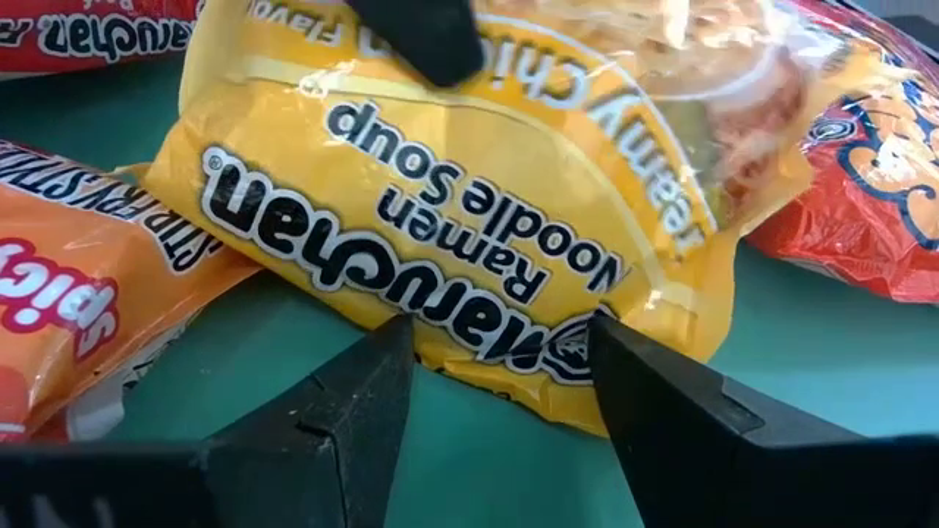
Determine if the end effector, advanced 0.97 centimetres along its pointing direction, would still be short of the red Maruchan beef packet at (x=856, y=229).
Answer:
yes
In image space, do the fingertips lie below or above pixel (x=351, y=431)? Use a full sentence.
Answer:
The fingertips appear above pixel (x=351, y=431) in the photo.
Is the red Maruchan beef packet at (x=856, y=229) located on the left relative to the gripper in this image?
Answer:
no
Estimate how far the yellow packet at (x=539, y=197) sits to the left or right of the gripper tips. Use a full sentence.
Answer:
I need to move sideways to line up with the yellow packet at (x=539, y=197), and the move is 0.4 centimetres to the right.
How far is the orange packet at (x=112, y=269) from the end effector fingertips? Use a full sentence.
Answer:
The gap from the gripper tips to the orange packet at (x=112, y=269) is around 8.1 centimetres.
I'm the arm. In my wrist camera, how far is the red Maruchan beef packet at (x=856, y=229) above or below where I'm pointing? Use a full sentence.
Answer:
The TCP, moving up or down in the tool frame to center on the red Maruchan beef packet at (x=856, y=229), needs to go 2.2 centimetres up.
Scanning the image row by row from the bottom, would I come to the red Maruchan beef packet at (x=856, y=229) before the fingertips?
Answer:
No.
